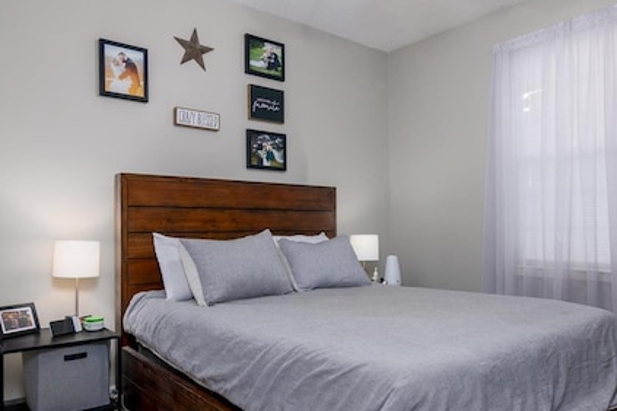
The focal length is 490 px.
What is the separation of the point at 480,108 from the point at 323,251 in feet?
6.05

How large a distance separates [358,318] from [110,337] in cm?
131

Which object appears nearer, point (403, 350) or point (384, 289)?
point (403, 350)

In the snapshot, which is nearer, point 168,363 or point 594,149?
point 168,363

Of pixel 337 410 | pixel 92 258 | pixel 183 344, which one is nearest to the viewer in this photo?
pixel 337 410

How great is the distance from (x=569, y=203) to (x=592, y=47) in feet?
3.45

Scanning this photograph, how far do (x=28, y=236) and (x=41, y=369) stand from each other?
0.83m

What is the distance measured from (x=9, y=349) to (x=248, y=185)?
5.94 feet

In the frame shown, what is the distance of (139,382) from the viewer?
2.67m

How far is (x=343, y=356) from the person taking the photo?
4.84ft

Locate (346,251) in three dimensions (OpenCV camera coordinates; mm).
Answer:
(265, 319, 3355)

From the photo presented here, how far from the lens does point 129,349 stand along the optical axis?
2864 mm

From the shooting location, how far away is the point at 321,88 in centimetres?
428

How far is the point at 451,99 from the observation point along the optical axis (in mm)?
4187

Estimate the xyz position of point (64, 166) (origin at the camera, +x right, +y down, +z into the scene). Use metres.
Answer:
(-1.45, -0.23, 3.00)

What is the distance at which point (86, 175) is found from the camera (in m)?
3.07

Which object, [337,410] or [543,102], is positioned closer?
[337,410]

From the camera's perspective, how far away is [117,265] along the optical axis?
3.09m

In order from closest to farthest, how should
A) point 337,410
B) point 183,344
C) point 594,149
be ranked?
point 337,410
point 183,344
point 594,149

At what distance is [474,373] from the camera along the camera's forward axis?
1.38 m

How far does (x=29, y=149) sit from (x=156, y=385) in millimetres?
1547

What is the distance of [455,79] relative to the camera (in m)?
4.15

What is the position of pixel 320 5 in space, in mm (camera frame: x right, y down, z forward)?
(95, -1533, 3811)
